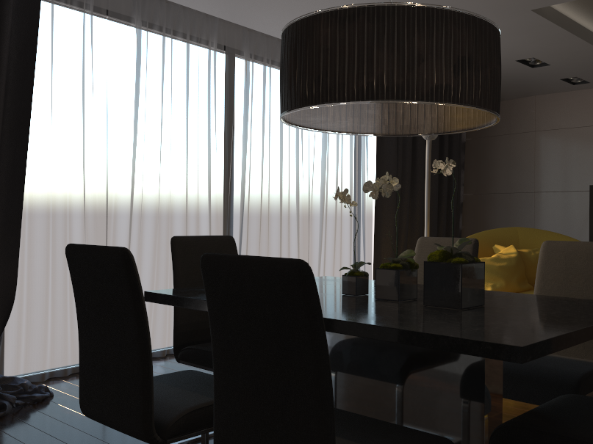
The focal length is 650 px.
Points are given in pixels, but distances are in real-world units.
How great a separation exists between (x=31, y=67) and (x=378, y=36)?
2.72 metres

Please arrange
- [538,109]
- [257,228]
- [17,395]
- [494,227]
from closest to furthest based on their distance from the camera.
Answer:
[17,395] < [257,228] < [538,109] < [494,227]

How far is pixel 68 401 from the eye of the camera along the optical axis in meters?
3.82

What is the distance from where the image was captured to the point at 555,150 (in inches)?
274

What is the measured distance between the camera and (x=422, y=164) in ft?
23.4

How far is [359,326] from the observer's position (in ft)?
5.90

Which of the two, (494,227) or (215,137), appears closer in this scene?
(215,137)

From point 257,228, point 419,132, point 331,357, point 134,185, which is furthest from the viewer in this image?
point 257,228

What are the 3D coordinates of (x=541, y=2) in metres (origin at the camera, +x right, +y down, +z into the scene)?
(1.61, -1.45, 4.12)

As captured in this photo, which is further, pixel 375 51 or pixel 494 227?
pixel 494 227

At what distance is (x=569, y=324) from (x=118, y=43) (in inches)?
151

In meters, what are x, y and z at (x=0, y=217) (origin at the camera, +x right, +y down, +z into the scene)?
(-1.72, -0.03, 3.94)

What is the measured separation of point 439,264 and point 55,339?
10.1ft

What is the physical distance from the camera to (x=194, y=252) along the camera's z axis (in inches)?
122

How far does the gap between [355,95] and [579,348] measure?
1562 millimetres

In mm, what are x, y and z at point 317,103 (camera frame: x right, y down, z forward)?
(67, -382, 2073)

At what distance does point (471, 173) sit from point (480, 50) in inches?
239

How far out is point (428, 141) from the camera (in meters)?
5.21

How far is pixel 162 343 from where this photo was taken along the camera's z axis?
4.94 meters

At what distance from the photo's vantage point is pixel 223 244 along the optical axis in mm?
3235

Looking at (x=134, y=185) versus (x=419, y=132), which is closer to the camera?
(x=419, y=132)

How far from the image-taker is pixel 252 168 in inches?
225

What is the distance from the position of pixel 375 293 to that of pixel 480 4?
2.70 meters
